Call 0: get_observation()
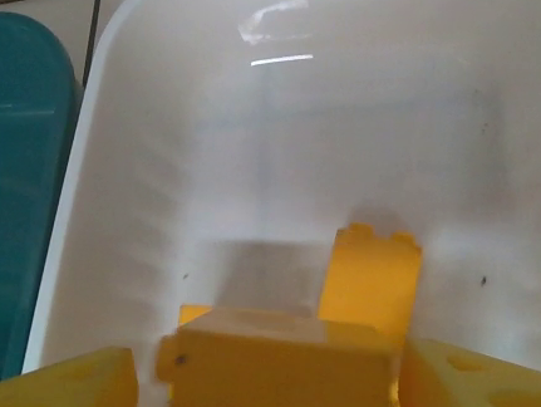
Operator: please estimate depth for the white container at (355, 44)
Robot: 22.0 centimetres
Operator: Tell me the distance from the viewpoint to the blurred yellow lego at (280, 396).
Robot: 7.9 centimetres
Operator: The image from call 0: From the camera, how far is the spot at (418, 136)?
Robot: 20.9 centimetres
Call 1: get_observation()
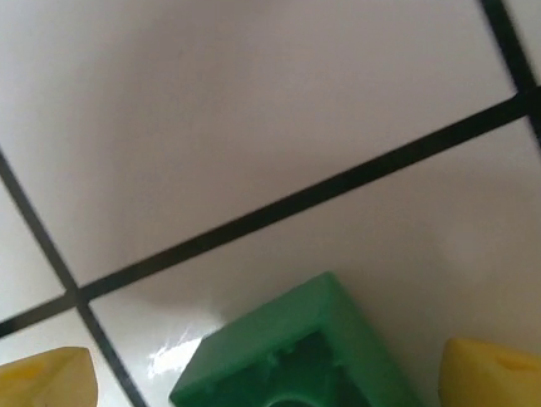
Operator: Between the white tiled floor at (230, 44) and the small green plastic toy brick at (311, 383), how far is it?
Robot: 6.1 centimetres
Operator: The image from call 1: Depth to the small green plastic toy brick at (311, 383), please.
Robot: 8.4 centimetres
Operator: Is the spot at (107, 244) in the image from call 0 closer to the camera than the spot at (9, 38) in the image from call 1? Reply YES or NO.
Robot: NO
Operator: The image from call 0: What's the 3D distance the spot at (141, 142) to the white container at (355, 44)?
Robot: 10.4 centimetres
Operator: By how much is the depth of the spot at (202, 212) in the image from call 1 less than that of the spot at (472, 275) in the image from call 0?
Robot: 9.0 centimetres
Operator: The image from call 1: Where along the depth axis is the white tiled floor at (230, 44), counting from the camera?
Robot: 8.9 centimetres
